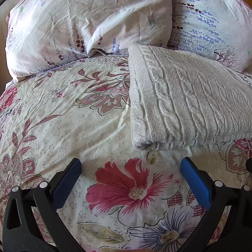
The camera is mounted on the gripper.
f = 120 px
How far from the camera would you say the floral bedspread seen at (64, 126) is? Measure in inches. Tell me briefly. Looks like 5.4 in.
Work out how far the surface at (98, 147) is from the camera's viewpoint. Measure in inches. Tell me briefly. The surface at (98, 147) sits about 4.7 in away.
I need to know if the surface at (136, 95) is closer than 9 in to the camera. yes
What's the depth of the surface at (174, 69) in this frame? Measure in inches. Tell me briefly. 4.6 in.
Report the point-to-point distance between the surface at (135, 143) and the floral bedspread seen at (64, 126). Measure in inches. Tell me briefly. They're about 3.7 in apart.
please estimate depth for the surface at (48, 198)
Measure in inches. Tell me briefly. About 2.1 in.
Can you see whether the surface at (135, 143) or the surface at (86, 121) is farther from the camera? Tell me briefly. The surface at (86, 121) is further away.
